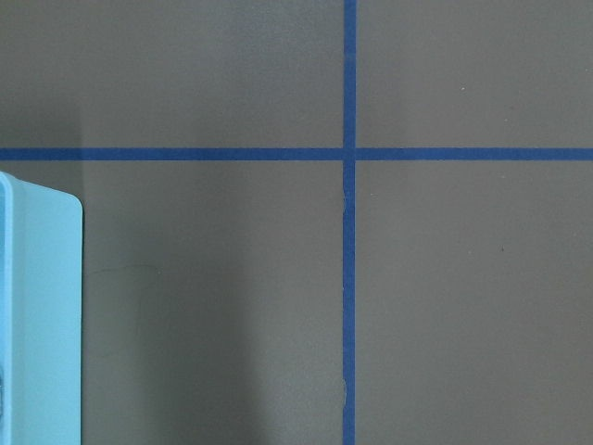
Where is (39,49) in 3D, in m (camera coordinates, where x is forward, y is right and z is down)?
(0.346, -0.209, -0.139)

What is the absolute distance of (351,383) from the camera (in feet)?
1.158

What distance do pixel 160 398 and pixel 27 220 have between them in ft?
0.586

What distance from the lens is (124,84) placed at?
0.347 metres

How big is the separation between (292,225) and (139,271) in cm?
13.1

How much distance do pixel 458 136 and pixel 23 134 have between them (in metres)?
0.354

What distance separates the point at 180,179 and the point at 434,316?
237 millimetres

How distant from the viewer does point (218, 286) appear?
13.82 inches

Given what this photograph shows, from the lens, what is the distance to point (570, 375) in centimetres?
35.4

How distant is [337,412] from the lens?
354 millimetres

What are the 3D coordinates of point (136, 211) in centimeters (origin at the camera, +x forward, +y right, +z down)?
(34.9, -13.1, -0.7)

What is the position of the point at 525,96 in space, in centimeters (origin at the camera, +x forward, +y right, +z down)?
(34.8, 18.7, -10.1)

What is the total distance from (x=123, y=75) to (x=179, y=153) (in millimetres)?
77

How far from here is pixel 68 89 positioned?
347 millimetres

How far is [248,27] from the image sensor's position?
13.62 inches

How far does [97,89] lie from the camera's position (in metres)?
0.347

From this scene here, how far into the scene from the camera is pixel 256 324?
352 millimetres

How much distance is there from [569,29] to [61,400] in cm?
49.0
